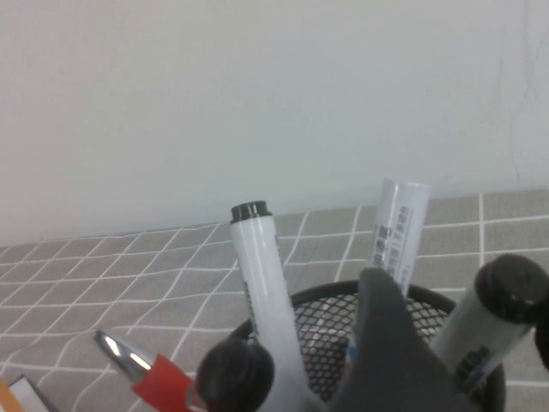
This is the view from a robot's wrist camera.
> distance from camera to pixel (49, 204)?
60.5 centimetres
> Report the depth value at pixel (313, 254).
43.2 centimetres
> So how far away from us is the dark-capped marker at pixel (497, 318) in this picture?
11.1 centimetres
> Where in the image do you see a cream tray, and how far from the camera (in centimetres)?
Not visible
